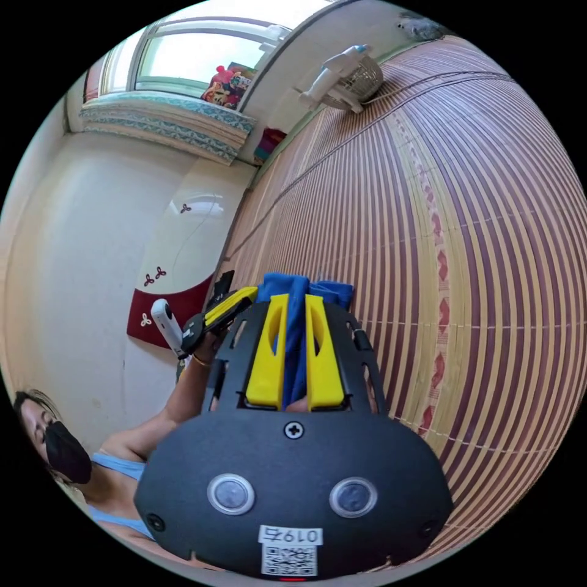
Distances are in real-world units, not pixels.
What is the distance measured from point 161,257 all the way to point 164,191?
0.70m

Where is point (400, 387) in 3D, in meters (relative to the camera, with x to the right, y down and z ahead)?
(0.099, 0.082, 0.127)

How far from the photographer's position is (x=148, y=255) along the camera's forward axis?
1.11m

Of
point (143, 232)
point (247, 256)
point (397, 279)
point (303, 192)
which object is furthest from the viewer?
point (143, 232)

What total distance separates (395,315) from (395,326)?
12 millimetres

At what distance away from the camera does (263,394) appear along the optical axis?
2.42 inches

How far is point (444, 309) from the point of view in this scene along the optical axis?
0.11 m

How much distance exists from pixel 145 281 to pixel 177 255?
1.132ft

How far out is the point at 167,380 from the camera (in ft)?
3.65

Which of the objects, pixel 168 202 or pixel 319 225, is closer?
pixel 319 225

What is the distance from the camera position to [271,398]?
6.0 centimetres

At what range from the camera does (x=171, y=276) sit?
1188mm

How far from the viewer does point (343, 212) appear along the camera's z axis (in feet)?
0.86

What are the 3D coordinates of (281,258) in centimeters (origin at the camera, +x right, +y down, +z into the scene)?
(-2.7, -9.9, 42.2)

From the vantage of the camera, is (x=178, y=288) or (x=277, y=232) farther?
(x=178, y=288)

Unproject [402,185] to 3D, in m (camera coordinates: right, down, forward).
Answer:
(0.143, -0.147, 0.168)

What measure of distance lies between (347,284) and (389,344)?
90mm

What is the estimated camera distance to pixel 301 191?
17.34 inches

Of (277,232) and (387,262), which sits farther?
(277,232)

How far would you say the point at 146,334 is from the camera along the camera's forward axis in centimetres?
106.6

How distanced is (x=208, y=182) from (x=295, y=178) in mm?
1397

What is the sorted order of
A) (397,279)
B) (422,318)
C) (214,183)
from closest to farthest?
(422,318) → (397,279) → (214,183)

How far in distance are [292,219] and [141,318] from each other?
56.10 inches
